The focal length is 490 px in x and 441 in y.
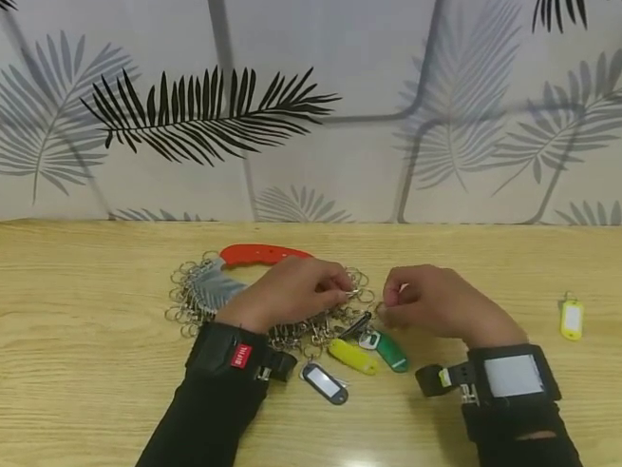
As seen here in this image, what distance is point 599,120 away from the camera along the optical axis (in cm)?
56.2

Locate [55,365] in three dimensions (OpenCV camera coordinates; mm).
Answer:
(-278, 159, 521)

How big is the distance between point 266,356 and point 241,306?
0.185 feet

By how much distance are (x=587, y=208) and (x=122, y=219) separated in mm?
628

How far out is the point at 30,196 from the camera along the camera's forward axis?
633mm

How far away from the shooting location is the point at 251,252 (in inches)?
24.45

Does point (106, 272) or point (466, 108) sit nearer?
point (466, 108)

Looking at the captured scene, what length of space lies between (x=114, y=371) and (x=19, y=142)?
0.309 m

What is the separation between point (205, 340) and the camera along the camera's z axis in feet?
1.429

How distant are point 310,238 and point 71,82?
34.4 centimetres

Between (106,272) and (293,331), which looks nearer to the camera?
(293,331)

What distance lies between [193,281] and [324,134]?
241 millimetres

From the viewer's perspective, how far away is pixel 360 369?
20.25 inches

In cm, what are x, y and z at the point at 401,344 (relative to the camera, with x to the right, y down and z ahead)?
(9.9, 13.3, 53.0)

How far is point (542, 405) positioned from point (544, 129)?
0.340m

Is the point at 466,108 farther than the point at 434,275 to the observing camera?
Yes

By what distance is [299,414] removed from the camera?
0.484 m

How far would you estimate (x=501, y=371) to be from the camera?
38.4 centimetres

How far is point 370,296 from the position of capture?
584 millimetres

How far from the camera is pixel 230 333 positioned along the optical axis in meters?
0.428

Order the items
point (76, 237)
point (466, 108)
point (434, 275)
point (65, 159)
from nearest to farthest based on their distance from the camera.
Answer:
point (434, 275)
point (466, 108)
point (65, 159)
point (76, 237)

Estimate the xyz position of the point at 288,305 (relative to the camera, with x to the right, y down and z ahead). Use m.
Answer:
(-0.021, 0.074, 0.450)

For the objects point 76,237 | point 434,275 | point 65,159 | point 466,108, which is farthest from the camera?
point 76,237
